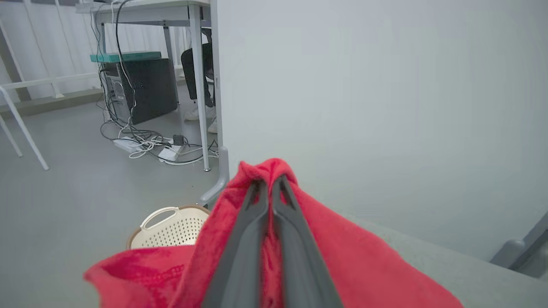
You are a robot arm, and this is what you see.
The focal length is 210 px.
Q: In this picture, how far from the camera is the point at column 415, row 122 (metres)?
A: 0.520 metres
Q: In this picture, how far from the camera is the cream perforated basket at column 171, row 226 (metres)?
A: 0.678 metres
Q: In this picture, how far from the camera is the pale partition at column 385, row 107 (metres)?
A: 0.537 metres
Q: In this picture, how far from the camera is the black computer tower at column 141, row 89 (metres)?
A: 1.602 metres
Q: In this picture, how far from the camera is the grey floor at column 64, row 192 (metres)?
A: 0.968 metres
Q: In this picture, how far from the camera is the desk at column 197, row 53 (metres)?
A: 0.939 metres
